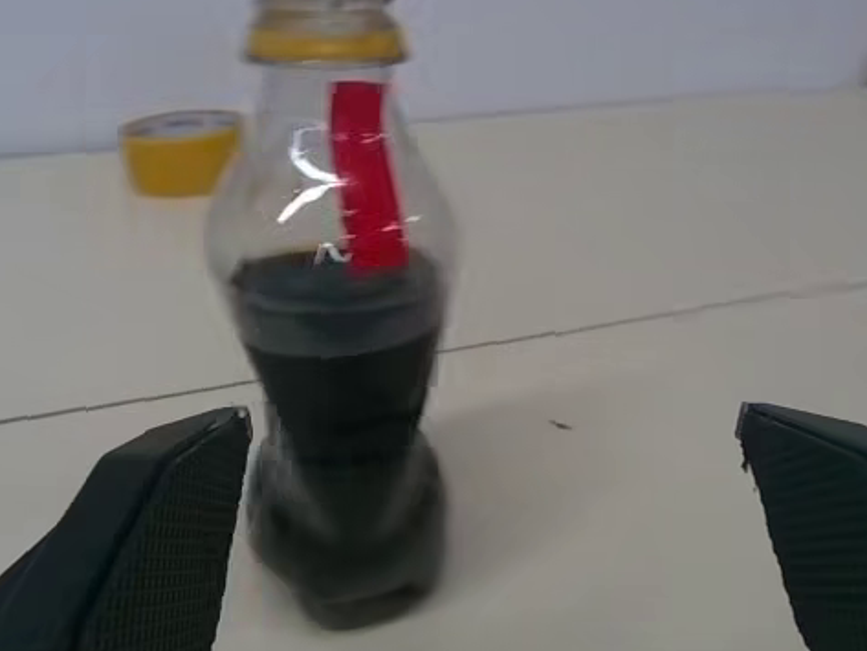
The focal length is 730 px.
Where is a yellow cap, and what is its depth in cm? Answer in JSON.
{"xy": [175, 154], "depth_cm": 46.7}
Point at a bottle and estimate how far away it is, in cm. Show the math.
Location: (330, 228)
Edges: (222, 293), (446, 293)
Apparent size = 446 - 222 = 224 px
Actual size: about 4.6 cm
Distance from the camera = focal length * actual size / apparent size = 730 * 4.6 / 224 = 15.0 cm
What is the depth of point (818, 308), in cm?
32.9
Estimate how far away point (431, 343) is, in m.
0.159
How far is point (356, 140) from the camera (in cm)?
14.1
